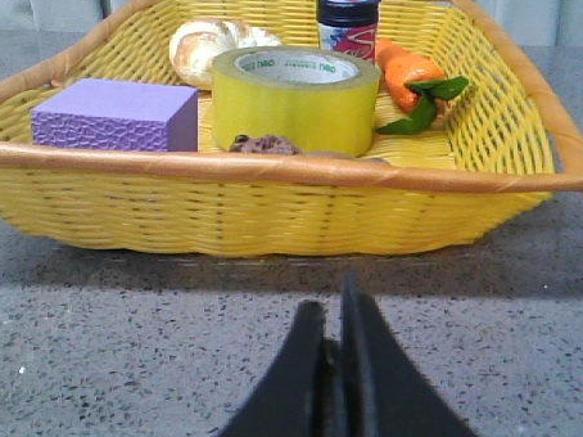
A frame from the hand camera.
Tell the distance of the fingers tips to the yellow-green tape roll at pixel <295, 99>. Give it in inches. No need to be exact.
11
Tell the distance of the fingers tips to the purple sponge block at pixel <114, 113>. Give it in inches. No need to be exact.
8
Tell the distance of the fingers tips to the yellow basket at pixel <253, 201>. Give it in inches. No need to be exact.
6
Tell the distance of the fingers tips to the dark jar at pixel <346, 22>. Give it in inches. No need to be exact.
15
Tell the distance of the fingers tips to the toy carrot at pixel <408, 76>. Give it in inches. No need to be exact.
14
